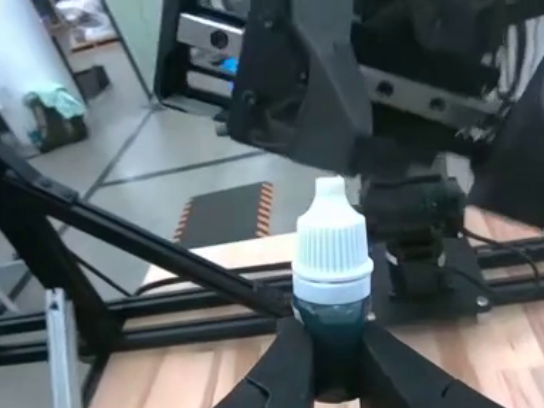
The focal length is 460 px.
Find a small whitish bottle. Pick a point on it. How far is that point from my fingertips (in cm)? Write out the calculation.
Where the fingertips would meet: at (332, 337), depth ≈ 10.9 cm
Small whitish bottle: at (333, 263), depth ≈ 9.3 cm
Ahead = object depth - fingertip depth = 9.3 - 10.9 = -1.6 cm
Right of the fingertips ≈ -0.2 cm
Down from the fingertips ≈ -1.8 cm
Straight-line distance = sqrt(ahead^2 + right^2 + down^2) = sqrt((-1.6)^2 + (-0.2)^2 + (-1.8)^2) = 2.4 cm
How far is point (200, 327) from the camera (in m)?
0.521
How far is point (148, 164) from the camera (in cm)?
327.9
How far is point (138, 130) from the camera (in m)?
3.911
